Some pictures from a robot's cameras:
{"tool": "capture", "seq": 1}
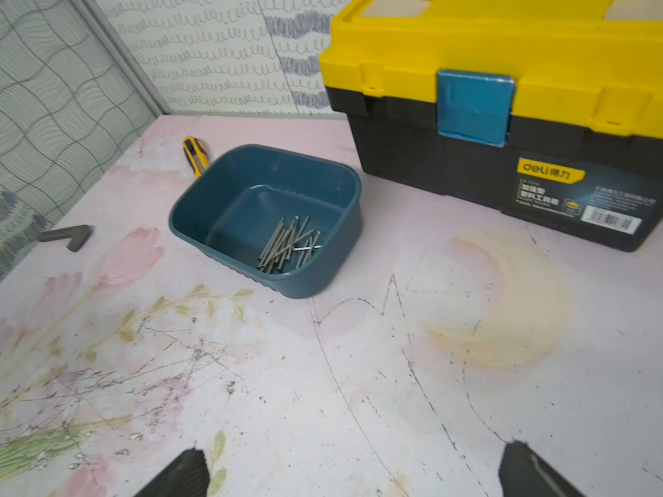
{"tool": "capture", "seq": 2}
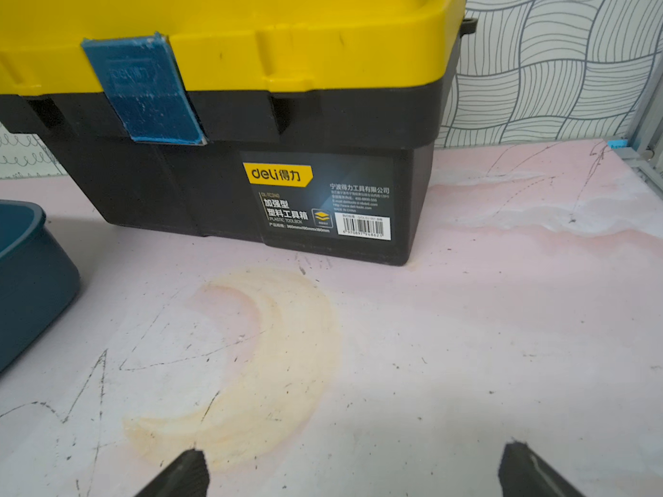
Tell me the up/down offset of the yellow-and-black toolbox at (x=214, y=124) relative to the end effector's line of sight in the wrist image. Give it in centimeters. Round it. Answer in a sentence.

Relative to where the jaws point in the wrist view, the yellow-and-black toolbox at (x=214, y=124) is 8 centimetres up.

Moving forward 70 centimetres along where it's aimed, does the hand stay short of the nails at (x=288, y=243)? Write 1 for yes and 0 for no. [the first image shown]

0

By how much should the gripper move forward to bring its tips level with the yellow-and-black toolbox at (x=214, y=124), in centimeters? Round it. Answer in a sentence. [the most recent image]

The forward distance from the fingertips along the gripper's pointing direction to the yellow-and-black toolbox at (x=214, y=124) is 16 centimetres.

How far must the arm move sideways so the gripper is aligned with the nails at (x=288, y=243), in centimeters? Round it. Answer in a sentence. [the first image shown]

To line the gripper up with the nails at (x=288, y=243), it needs to move 9 centimetres to the left.

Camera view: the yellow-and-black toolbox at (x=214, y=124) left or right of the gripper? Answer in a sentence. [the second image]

To center on the yellow-and-black toolbox at (x=214, y=124), the arm must translate left.

